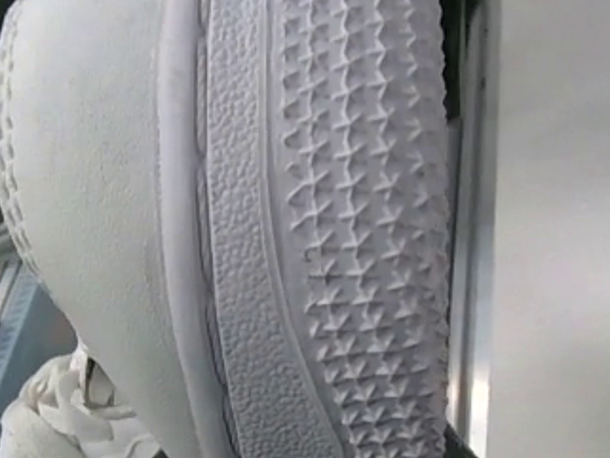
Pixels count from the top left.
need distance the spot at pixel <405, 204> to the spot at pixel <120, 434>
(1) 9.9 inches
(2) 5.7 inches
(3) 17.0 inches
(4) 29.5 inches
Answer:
(2)
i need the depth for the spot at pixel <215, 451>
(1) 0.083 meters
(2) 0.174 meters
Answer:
(1)
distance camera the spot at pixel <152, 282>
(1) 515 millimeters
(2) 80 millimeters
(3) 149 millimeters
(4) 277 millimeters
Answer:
(2)
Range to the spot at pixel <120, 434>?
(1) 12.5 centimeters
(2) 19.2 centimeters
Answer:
(2)
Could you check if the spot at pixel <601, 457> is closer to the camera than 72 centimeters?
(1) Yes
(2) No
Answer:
(1)
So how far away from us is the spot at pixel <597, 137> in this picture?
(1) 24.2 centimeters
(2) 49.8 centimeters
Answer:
(2)
